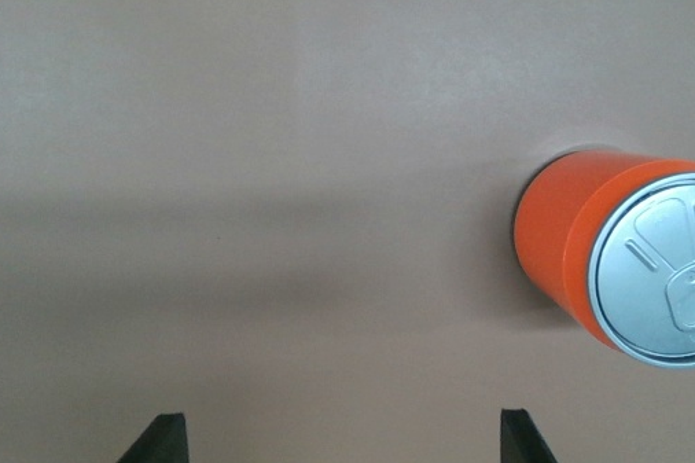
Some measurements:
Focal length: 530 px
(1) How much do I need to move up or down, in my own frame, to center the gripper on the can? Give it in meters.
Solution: Up 0.006 m.
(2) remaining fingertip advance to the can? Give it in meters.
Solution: ~0.263 m.
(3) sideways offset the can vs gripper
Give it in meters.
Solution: Right 0.240 m.
